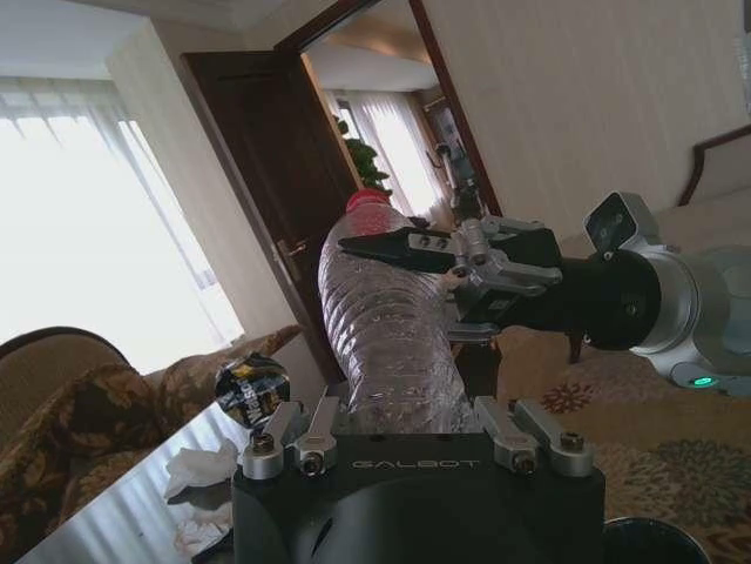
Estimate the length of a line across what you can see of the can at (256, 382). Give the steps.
Actual size: about 9.7 cm
Edges: (225, 412), (277, 363)
Apparent size = sqrt((277 - 225)^2 + (412 - 363)^2) = 71 px
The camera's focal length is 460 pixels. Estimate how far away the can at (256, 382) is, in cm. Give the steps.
Distance from the camera = focal length * actual size / apparent size = 460 * 9.7 / 71 = 62.8 cm
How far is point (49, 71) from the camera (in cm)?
231.5
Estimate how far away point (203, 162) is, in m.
2.369
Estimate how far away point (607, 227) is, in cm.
36.7
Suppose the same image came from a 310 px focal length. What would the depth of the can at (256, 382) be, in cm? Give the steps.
Distance from the camera = focal length * actual size / apparent size = 310 * 9.7 / 71 = 42.4 cm
